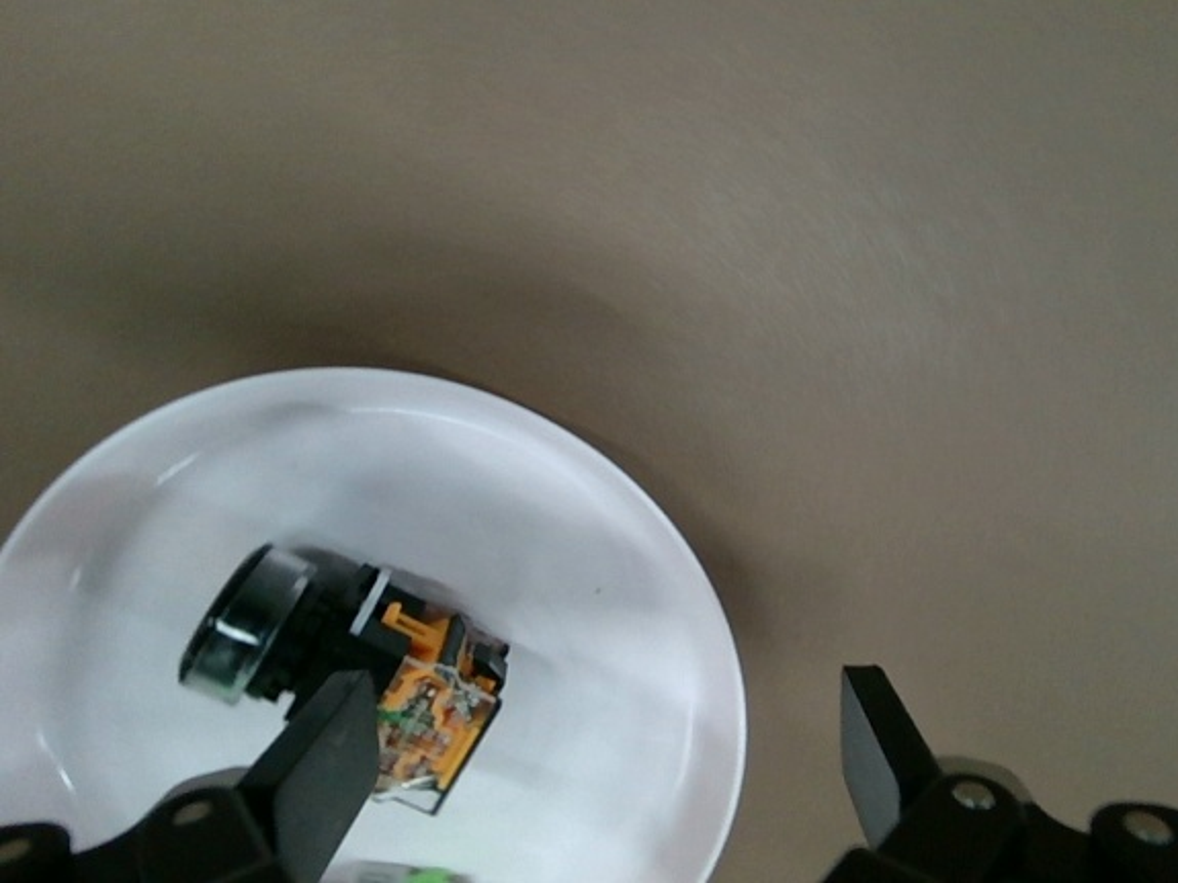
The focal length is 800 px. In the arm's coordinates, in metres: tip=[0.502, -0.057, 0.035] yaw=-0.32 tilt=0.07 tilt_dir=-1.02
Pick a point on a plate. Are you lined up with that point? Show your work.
Plate: pixel (595, 576)
Where the gripper would land: (607, 600)
Offset right in the image: about -0.003 m
Offset up in the image: about 0.006 m
Image right, in the arm's axes = (cos(yaw), sin(yaw)) = (cos(-0.32), sin(-0.32)) = (0.949, -0.315)
Image up, in the arm's axes = (-sin(yaw), cos(yaw)) = (0.315, 0.949)
Move = offset right * image right + offset up * image up = -0.003 * (0.949, -0.315) + 0.006 * (0.315, 0.949) = (-0.001, 0.007) m
Goal = tip + move = (0.502, -0.057) + (-0.001, 0.007) = (0.501, -0.050) m
Length of the move = sqrt((-0.001)^2 + 0.007^2) = 0.007 m
Lined up (within 0.02 m)? 0.007 < 0.02, so yes
